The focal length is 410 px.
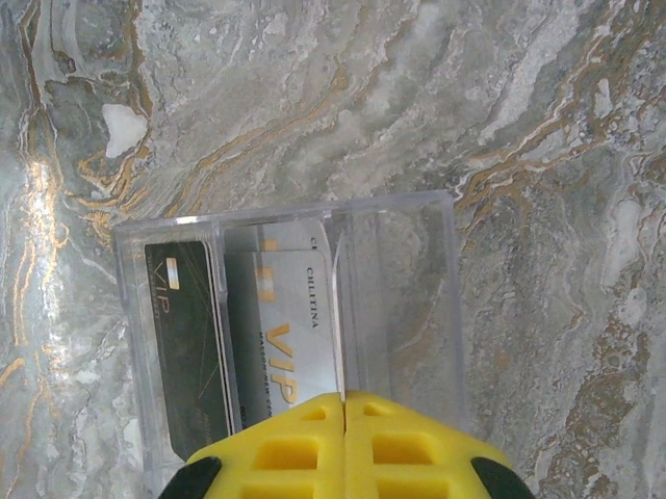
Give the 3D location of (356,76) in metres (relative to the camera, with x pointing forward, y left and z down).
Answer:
(0.168, -0.009, -0.072)

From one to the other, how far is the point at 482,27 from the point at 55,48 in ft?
0.573

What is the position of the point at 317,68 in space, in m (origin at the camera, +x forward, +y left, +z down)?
(0.167, 0.007, -0.075)

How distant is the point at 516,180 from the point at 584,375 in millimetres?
94

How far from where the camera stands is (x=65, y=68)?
162 millimetres

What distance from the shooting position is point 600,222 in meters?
0.179

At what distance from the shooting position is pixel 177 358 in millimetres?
128

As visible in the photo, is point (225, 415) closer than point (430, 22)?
Yes

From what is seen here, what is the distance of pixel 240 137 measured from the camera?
167 mm

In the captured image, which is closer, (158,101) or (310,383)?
(310,383)

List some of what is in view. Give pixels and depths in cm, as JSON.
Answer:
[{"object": "silver card", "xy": [279, 333], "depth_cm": 12.1}, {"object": "dark card", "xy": [187, 343], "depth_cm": 12.6}]

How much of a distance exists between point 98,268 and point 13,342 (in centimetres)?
4.7

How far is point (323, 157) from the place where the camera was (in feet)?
0.557

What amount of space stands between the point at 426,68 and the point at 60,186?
159 mm

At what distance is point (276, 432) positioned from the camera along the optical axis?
0.071 meters

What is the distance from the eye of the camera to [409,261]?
0.556ft

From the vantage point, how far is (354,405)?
0.258ft

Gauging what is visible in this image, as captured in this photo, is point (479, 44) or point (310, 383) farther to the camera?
point (479, 44)
